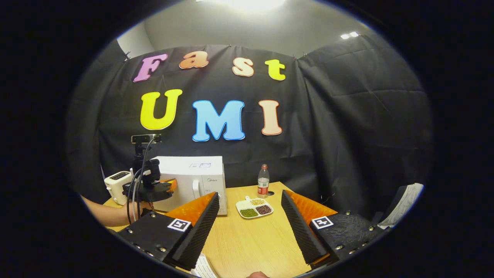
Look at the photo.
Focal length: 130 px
Q1. Of the spot at pixel [272, 55] and the microwave near [196, 173], which lies nearer to the camera?
[A] the microwave near [196, 173] [B] the spot at pixel [272, 55]
A1. [A] the microwave near [196, 173]

Q2. what's the real distance the plastic bottle near [263, 182] to the spot at pixel [178, 63]
[A] 66.2 cm [B] 111.6 cm
A2. [B] 111.6 cm

Q3. How far does the spot at pixel [178, 63] lie from the point of view of this shot?
[A] 65.6 cm [B] 36.7 cm
A3. [A] 65.6 cm

Q4. distance from camera to the plastic bottle near [263, 182]?
[A] 111.6 cm [B] 33.4 cm [C] 18.3 cm [D] 61.1 cm
A4. [D] 61.1 cm

Q5. i need the depth for the spot at pixel [251, 142]
[A] 82.6 cm [B] 48.2 cm
A5. [A] 82.6 cm

Q6. Range to the spot at pixel [295, 74]?
[A] 93.6 cm [B] 26.3 cm [C] 49.6 cm
A6. [A] 93.6 cm

